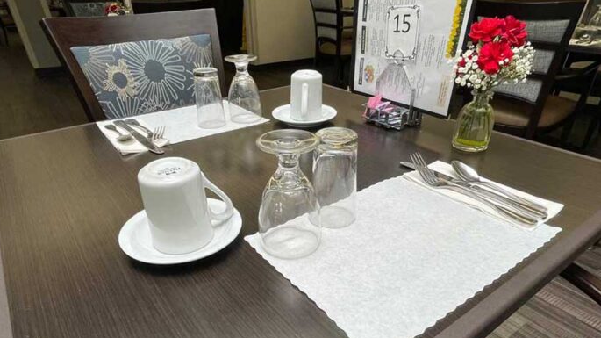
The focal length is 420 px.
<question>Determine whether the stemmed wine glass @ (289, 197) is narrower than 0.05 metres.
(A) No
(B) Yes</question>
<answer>A</answer>
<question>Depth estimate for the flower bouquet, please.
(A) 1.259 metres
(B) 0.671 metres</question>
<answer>B</answer>
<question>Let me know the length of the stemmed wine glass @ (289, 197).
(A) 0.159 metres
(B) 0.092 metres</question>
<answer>A</answer>
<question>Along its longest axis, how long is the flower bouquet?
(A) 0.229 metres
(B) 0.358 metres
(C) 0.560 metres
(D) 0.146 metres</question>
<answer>A</answer>
